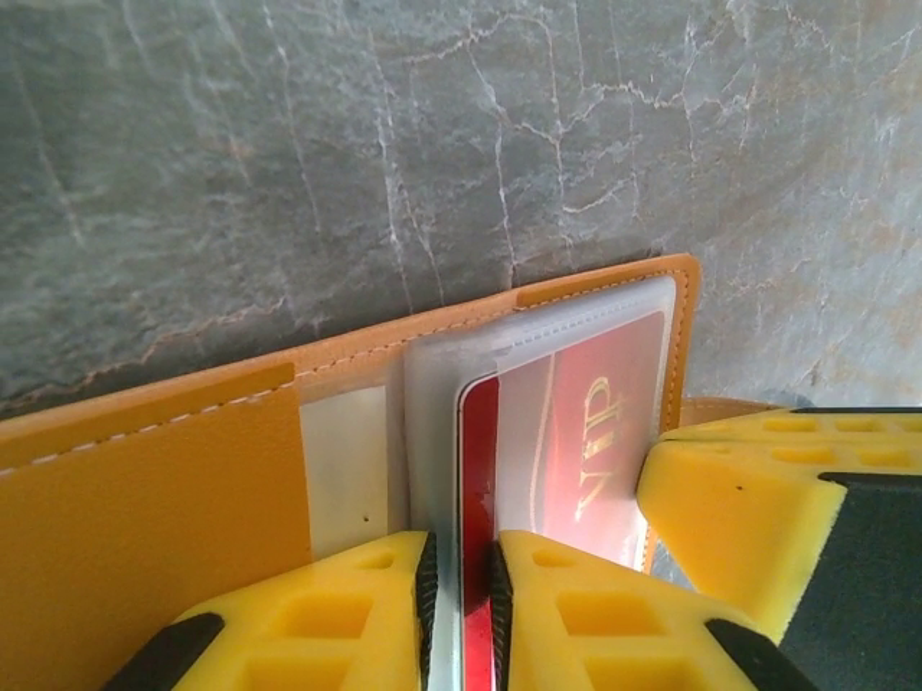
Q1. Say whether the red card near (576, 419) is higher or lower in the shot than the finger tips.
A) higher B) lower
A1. A

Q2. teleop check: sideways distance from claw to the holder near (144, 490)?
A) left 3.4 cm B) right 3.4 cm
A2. A

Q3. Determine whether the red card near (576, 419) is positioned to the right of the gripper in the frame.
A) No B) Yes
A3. B

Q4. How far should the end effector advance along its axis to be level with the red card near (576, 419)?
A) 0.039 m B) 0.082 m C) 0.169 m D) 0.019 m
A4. D

